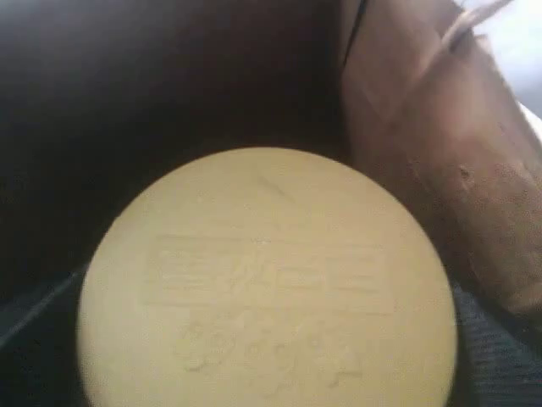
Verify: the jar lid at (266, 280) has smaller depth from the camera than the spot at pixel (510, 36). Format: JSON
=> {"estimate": true}
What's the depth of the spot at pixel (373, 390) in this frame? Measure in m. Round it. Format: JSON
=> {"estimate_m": 0.06}
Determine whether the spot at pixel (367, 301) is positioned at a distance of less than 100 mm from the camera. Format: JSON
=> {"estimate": true}
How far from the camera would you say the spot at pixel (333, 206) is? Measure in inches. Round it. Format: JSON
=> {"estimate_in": 3}
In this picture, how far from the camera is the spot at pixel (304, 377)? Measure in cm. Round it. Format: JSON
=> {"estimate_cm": 6}
